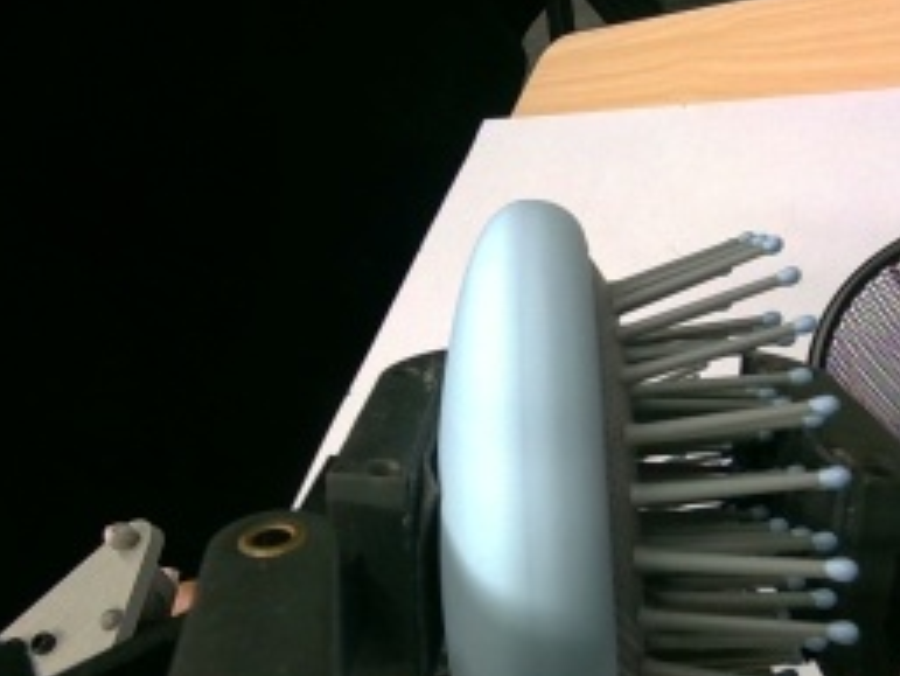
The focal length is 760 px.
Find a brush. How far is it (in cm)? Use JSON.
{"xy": [642, 590], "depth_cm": 8.2}
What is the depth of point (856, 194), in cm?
36.3
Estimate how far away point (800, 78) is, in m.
0.445
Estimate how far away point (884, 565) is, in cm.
7.6
